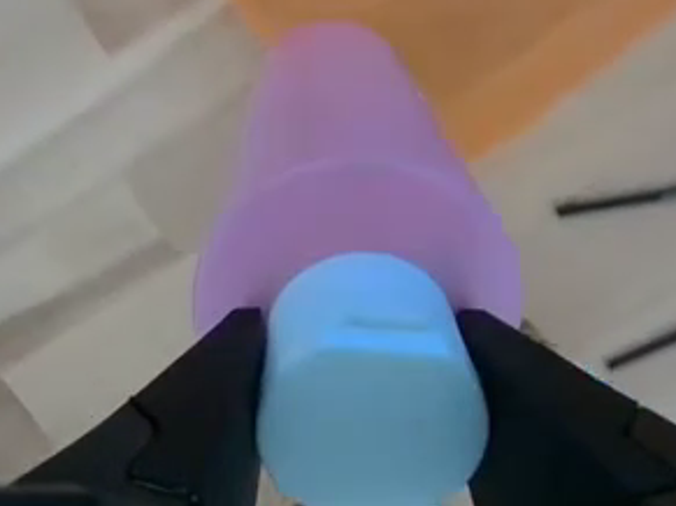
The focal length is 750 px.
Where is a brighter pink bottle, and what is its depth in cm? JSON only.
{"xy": [358, 247], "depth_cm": 10.4}
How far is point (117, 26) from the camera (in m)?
0.33
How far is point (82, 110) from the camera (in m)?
0.34
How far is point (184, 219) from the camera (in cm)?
34.9
